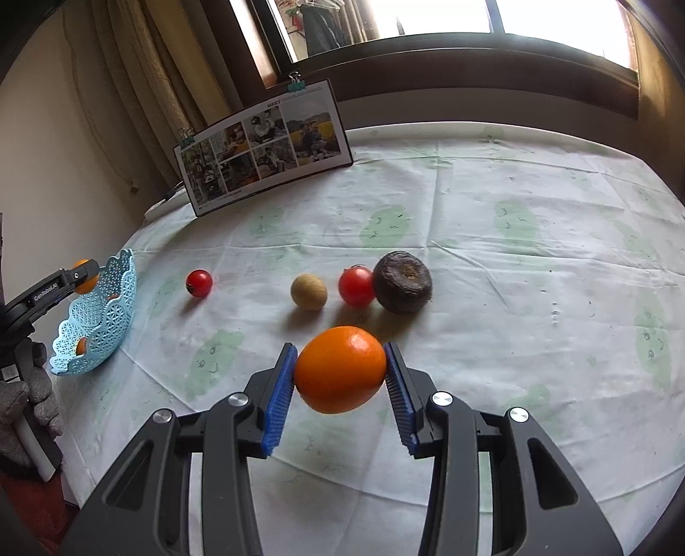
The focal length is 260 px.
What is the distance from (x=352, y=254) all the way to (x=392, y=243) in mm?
35

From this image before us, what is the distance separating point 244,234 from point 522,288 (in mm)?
297

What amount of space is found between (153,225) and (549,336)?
0.713 metres

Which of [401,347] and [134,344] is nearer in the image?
[401,347]

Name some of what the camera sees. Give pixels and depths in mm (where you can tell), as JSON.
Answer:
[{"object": "basket", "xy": [96, 317]}, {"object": "dark wrinkled fruit", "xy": [401, 282], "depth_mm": 153}, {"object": "tan round fruit", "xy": [308, 291], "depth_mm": 181}, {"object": "small red tomato", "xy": [199, 282], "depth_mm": 233}]

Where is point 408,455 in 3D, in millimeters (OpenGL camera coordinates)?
(34, -86, -107)

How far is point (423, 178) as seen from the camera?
27.8 centimetres

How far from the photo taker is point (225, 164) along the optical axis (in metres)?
0.372

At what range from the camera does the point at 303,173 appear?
1.234ft

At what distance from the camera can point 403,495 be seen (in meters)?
0.092

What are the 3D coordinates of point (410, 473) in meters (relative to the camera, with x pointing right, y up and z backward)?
(0.034, -0.094, -0.100)

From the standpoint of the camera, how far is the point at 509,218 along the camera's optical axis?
0.197m

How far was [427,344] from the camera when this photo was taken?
147 mm

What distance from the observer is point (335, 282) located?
0.205m

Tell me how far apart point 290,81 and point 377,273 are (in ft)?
2.560

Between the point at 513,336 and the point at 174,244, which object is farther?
the point at 174,244

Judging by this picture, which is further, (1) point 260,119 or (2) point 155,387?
(1) point 260,119

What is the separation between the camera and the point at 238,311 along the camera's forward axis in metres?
0.212
